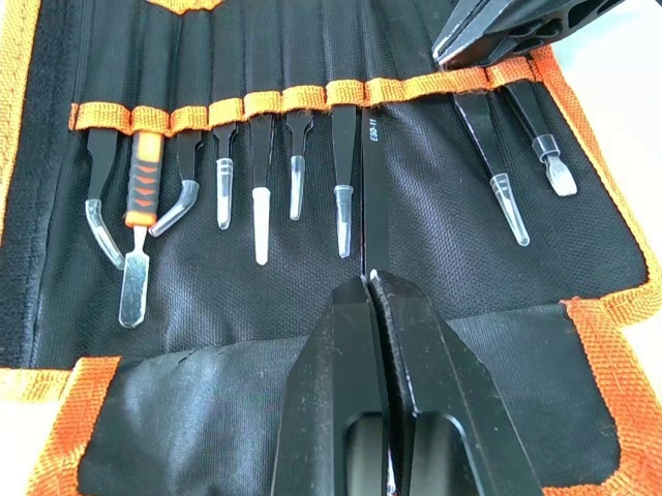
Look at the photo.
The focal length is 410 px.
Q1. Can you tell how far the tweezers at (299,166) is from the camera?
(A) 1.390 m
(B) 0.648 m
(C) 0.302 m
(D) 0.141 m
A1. D

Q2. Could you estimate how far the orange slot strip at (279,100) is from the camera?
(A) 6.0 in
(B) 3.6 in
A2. A

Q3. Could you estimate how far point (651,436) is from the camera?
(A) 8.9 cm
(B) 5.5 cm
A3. A

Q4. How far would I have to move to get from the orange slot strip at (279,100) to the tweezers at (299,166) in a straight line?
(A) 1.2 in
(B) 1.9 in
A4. A

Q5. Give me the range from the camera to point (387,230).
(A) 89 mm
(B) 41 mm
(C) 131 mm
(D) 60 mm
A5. C

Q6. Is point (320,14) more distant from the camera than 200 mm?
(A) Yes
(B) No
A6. B

